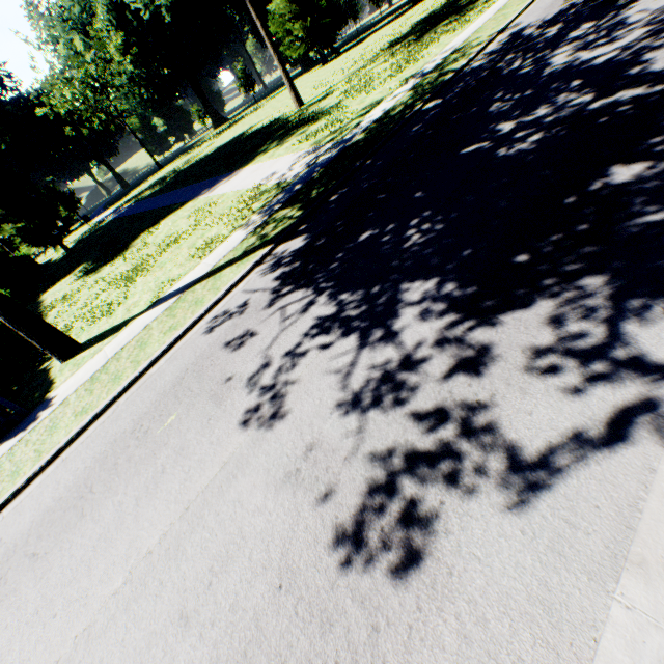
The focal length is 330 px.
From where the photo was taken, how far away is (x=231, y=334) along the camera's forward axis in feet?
23.6

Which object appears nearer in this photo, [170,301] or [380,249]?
[380,249]

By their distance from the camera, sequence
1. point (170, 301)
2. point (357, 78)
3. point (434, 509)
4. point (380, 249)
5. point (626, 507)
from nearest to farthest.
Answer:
point (626, 507) → point (434, 509) → point (380, 249) → point (170, 301) → point (357, 78)

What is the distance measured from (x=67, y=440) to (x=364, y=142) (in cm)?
1250

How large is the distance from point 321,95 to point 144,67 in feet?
180

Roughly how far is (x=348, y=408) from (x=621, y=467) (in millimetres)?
2739

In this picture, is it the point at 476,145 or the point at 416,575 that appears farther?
the point at 476,145

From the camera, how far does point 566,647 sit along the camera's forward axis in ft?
7.30

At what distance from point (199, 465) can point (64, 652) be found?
236cm

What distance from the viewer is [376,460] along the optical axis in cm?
373

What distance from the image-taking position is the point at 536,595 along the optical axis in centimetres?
245

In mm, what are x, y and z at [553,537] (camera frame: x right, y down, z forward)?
(1749, 1626, 2621)

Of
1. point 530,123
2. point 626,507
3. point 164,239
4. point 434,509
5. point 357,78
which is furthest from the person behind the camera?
point 357,78

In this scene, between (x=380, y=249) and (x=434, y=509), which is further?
(x=380, y=249)

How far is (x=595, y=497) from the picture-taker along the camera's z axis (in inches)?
105

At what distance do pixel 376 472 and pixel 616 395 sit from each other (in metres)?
2.42

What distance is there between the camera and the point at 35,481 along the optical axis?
684cm

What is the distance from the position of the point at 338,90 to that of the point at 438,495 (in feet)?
95.4

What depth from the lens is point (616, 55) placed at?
7727mm

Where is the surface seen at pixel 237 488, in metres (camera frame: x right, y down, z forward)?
(-1.24, 2.04, 4.34)

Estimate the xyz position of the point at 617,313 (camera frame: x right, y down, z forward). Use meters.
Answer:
(3.10, -0.20, 3.60)

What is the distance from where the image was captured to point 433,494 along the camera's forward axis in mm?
3229

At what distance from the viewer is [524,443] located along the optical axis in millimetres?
3164
